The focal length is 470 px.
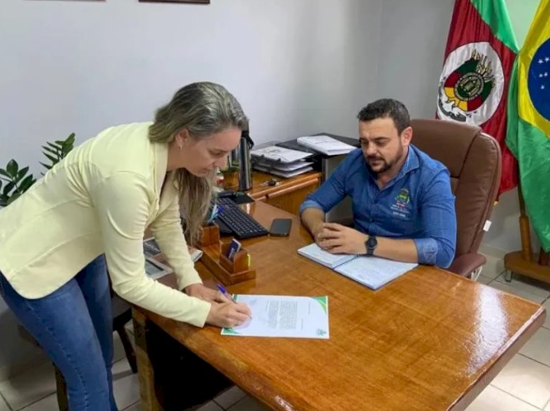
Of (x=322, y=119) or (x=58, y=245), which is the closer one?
(x=58, y=245)

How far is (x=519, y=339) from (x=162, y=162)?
0.96m

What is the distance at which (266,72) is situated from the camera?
2667 mm

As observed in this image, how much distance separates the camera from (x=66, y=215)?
3.86 ft

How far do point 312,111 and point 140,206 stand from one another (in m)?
2.13

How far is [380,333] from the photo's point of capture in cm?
115

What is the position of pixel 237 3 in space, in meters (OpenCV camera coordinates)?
(-0.20, -1.05, 2.42)

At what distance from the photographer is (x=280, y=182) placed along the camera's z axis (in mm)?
2386

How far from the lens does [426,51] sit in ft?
10.2

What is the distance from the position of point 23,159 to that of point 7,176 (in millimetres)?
140

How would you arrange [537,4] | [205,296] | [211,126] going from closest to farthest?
[211,126] → [205,296] → [537,4]

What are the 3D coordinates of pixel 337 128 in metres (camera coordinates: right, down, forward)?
(0.43, -0.53, 3.24)

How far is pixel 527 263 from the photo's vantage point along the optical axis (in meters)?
2.81

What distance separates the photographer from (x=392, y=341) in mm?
1120

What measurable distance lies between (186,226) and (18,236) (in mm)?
509

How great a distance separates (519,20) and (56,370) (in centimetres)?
294

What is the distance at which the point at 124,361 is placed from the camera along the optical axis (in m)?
2.25

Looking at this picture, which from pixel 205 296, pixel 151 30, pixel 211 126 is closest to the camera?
pixel 211 126

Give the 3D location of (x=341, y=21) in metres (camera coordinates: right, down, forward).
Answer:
(0.43, -1.18, 3.00)

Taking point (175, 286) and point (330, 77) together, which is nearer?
point (175, 286)

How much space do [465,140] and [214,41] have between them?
1.32 metres

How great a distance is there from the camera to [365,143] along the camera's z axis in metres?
1.75
